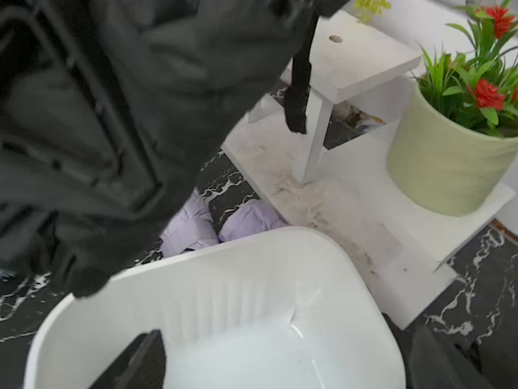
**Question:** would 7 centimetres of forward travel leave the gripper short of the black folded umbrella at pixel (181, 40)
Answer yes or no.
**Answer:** no

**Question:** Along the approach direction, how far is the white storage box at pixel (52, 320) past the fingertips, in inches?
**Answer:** 4.3 inches

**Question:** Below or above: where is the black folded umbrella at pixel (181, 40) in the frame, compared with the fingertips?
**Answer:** above

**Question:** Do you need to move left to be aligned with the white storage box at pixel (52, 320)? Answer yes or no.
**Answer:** yes

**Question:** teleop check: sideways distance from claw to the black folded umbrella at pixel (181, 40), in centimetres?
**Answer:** 3.5 centimetres to the left

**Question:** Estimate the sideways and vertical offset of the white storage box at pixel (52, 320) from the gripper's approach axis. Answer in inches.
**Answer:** 6.6 inches to the left / 5.0 inches down

